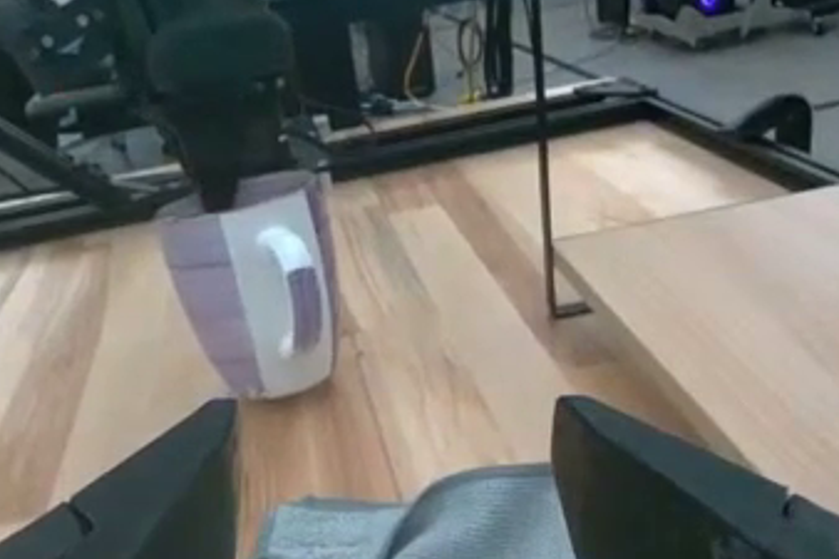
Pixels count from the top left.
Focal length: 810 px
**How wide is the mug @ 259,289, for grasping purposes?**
7.5 cm wide.

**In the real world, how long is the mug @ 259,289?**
Around 10.9 cm long.

